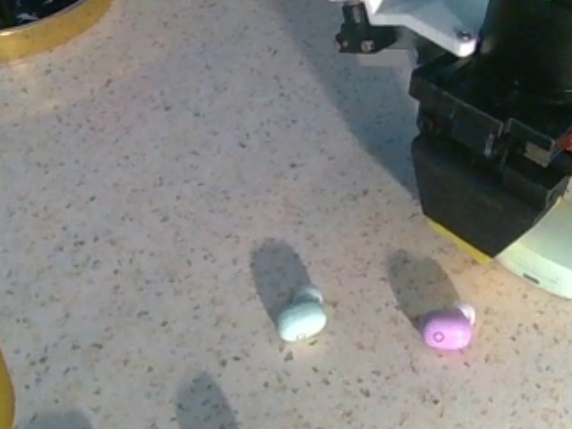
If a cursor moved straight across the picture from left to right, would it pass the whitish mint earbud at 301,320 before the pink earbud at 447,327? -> Yes
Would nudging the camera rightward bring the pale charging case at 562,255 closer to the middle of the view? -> Yes
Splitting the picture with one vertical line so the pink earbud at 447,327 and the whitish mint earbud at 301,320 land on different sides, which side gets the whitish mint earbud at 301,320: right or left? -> Left
